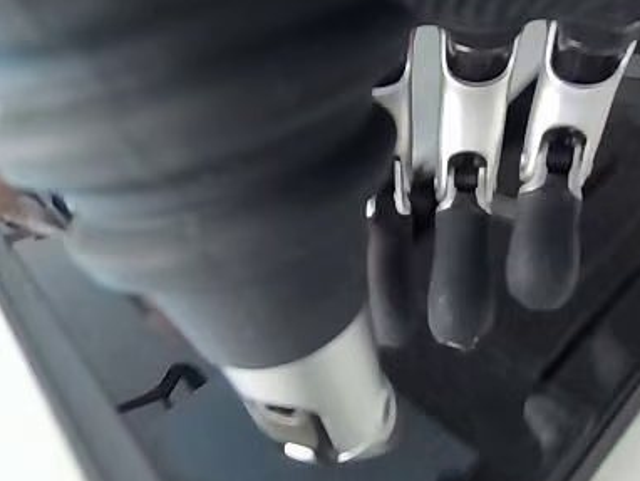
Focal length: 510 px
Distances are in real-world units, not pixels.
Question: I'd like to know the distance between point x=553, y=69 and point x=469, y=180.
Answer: 3.5 cm

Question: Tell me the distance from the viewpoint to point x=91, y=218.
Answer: 5.9 cm

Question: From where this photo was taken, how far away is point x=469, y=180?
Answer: 13.7 cm

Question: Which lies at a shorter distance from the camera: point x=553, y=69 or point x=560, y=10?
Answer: Point x=560, y=10

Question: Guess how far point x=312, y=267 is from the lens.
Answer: 6.5 cm

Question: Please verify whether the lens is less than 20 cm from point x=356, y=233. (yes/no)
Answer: Yes

